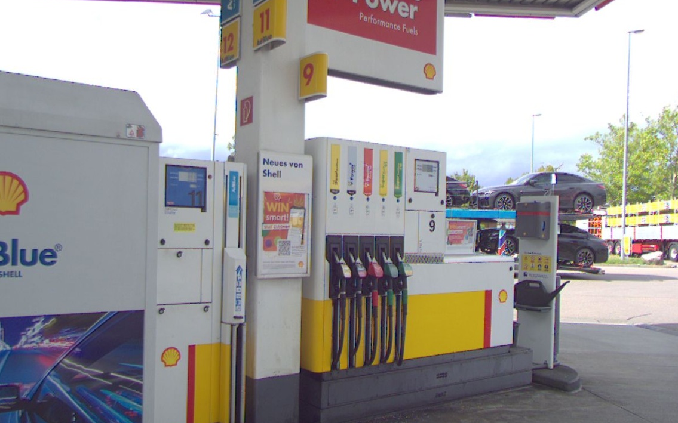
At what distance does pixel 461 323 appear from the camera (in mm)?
5378

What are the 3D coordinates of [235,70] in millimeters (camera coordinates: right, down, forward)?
(-788, -1021, 4416)

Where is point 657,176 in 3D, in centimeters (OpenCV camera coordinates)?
(3155, -327, 6188)

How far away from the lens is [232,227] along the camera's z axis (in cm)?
403

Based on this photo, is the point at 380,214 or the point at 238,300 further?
the point at 380,214

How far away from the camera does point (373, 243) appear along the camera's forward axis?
4.73 meters

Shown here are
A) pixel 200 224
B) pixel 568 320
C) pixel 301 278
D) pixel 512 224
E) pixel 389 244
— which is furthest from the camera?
pixel 568 320

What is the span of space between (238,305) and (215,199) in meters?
0.81

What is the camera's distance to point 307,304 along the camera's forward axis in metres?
4.50

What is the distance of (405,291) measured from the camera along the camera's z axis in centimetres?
497

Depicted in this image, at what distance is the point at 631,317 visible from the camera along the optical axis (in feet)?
38.1

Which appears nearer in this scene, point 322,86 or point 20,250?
point 20,250

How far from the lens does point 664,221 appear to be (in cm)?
3796

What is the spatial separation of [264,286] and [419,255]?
1.56 metres

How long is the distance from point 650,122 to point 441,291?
63500mm

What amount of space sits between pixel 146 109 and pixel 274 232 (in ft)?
4.08

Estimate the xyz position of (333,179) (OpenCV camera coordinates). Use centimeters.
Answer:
(-5, -23, 452)

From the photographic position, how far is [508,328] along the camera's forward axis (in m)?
5.87

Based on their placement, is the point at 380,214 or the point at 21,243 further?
the point at 380,214

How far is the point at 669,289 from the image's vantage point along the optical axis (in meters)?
17.8

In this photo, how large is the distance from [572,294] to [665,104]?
57667 millimetres

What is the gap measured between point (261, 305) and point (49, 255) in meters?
1.53

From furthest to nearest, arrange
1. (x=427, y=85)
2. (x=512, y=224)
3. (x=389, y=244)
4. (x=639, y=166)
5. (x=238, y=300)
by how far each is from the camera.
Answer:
1. (x=639, y=166)
2. (x=512, y=224)
3. (x=427, y=85)
4. (x=389, y=244)
5. (x=238, y=300)
